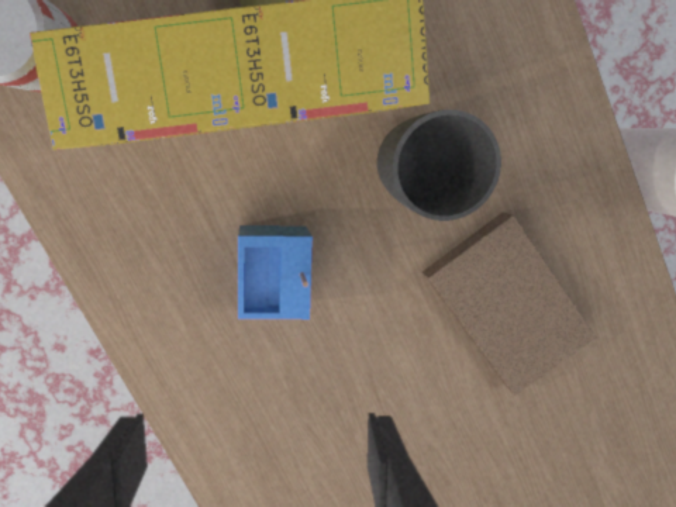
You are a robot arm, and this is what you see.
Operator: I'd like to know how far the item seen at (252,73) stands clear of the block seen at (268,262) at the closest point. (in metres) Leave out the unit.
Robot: 0.09
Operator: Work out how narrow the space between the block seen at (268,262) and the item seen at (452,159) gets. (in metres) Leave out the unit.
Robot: 0.08
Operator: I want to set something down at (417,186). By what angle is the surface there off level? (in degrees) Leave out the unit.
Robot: 0
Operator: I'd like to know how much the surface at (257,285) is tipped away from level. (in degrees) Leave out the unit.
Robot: 0
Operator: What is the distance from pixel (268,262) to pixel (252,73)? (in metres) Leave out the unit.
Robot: 0.19
